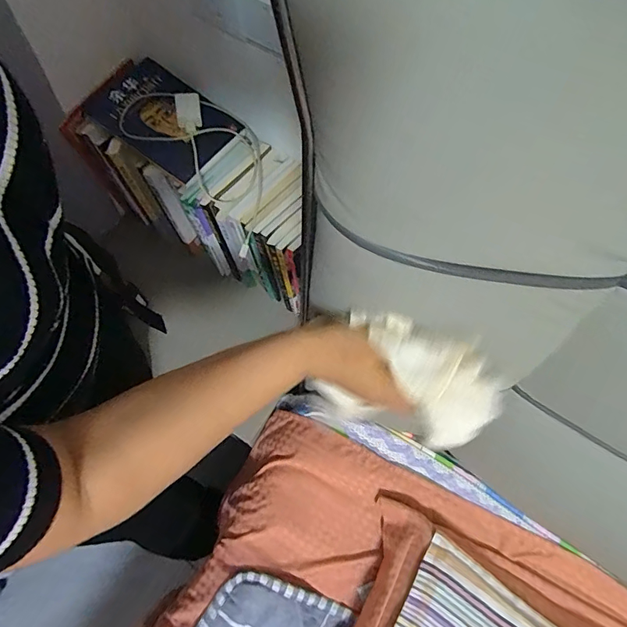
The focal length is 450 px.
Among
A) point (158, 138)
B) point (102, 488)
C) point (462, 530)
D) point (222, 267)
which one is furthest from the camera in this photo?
point (222, 267)

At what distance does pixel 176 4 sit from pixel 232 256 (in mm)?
409

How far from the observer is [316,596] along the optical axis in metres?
0.69

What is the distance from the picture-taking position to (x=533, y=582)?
0.66 m

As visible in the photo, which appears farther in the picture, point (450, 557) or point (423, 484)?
point (423, 484)

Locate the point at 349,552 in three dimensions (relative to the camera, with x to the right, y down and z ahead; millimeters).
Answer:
(57, 378, 714)

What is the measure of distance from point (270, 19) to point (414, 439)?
64.7cm

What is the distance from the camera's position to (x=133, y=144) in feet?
2.50

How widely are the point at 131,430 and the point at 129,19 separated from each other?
732 mm

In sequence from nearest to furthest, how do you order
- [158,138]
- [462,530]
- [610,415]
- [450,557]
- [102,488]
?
[102,488] → [610,415] → [450,557] → [462,530] → [158,138]

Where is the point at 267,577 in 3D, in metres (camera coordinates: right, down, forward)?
(-0.070, 0.396, 0.677)

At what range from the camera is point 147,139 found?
0.77 m

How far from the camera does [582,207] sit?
26.9cm

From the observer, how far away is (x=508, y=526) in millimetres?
698

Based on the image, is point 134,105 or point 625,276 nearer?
point 625,276

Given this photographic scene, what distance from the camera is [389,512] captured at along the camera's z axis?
690 mm

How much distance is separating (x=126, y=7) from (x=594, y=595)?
1.17m

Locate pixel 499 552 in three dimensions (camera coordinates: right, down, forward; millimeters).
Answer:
(282, 362, 685)

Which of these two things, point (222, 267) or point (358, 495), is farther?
point (222, 267)

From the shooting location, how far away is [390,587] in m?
0.63

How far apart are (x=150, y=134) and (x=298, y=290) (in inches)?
14.53

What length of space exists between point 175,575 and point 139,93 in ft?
4.29

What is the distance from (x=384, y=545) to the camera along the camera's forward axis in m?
0.68
